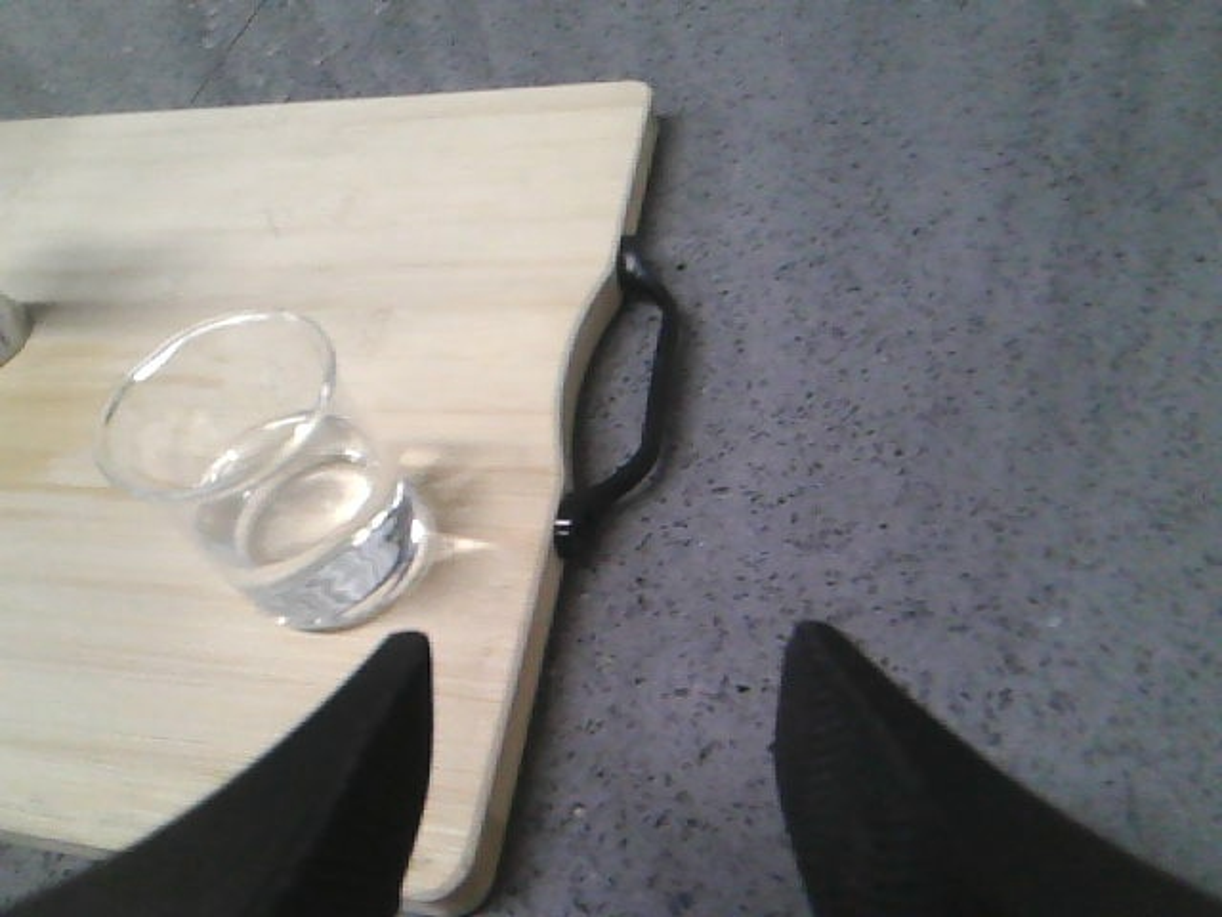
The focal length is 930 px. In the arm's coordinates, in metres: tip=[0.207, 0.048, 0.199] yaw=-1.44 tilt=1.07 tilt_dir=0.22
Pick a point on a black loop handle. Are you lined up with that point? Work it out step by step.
Black loop handle: at (583, 507)
Going straight down, the gripper lands at: (698, 890)
Error right in the image: about -0.020 m
Error up in the image: about 0.085 m
Image right, in the arm's axes = (cos(yaw), sin(yaw)) = (cos(-1.44), sin(-1.44)) = (0.130, -0.991)
Image up, in the arm's axes = (-sin(yaw), cos(yaw)) = (0.991, 0.130)
Move = error right * image right + error up * image up = -0.020 * (0.130, -0.991) + 0.085 * (0.991, 0.130) = (0.082, 0.031) m
Goal = tip + move = (0.207, 0.048) + (0.082, 0.031) = (0.289, 0.079) m
Distance to move = sqrt(0.082^2 + 0.031^2) = 0.088 m
Lined up (within 0.02 m)? 0.088 >= 0.02, so no
